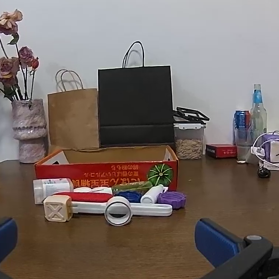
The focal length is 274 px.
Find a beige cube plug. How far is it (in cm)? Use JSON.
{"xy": [57, 209], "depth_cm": 46.8}
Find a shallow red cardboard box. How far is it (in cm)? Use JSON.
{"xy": [106, 171], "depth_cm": 60.8}
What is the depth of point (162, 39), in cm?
95.2
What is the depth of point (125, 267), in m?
0.324
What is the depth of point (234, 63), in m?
0.921
